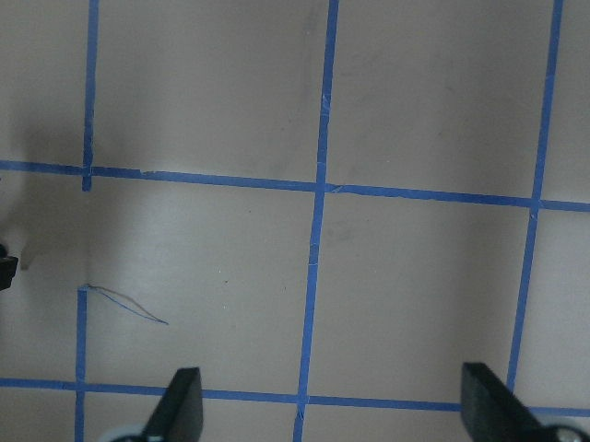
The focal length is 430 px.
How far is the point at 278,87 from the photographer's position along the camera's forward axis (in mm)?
448

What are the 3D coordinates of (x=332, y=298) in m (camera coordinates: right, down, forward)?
(0.039, 0.086, 0.474)

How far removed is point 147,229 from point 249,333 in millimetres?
159

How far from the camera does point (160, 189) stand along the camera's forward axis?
1.491 feet

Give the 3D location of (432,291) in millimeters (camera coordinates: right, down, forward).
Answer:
(151, 78, 477)

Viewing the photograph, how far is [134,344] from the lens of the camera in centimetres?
47.1

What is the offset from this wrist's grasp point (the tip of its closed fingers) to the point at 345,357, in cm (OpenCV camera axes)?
(4.2, 9.6, 32.1)

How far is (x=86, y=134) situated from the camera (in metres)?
0.446

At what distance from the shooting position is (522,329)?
0.485m

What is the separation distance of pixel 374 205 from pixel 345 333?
0.480 ft

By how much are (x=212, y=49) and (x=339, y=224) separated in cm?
22.6

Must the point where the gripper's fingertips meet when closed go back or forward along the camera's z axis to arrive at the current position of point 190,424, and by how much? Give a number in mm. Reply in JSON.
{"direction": "back", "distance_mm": 30}

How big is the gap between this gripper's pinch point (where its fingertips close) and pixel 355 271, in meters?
0.315

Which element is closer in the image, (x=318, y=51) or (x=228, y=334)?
(x=318, y=51)

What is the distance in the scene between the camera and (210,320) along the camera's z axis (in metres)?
0.471

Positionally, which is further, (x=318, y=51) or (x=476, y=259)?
(x=476, y=259)

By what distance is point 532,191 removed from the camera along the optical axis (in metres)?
0.469

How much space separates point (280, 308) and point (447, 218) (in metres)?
0.208

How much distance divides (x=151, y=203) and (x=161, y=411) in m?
0.366

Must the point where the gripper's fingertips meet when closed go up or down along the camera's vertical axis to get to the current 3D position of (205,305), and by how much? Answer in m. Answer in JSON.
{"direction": "down", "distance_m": 0.035}

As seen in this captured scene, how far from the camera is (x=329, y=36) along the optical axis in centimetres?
44.4

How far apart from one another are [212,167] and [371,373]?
0.289m

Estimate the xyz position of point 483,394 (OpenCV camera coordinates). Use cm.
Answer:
(5.6, 5.2, 12.8)

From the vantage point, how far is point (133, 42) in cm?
43.8

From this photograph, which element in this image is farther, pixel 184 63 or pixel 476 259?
pixel 476 259
